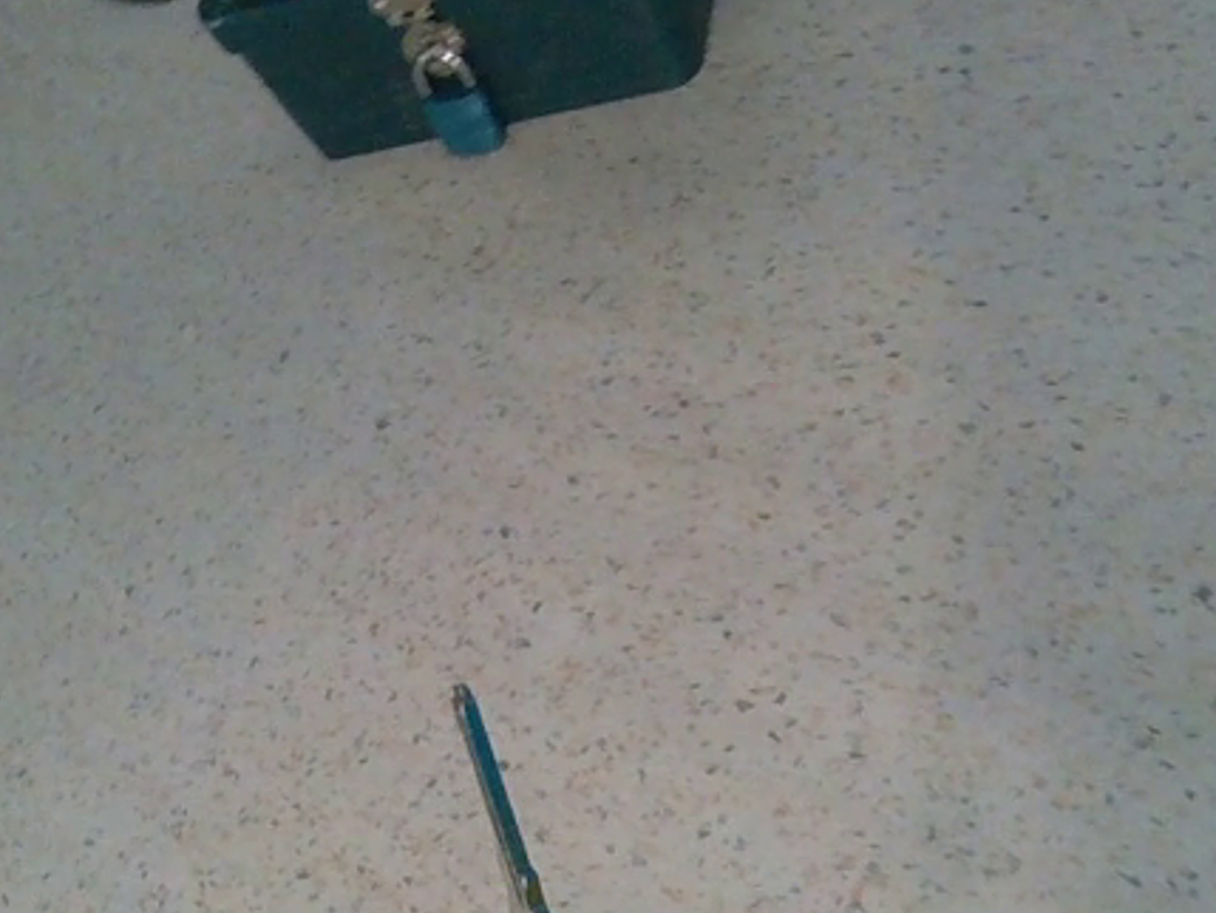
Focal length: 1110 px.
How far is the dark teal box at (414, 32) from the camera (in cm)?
39.6
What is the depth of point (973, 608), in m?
0.276
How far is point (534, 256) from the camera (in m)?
0.387
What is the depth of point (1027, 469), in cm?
28.3
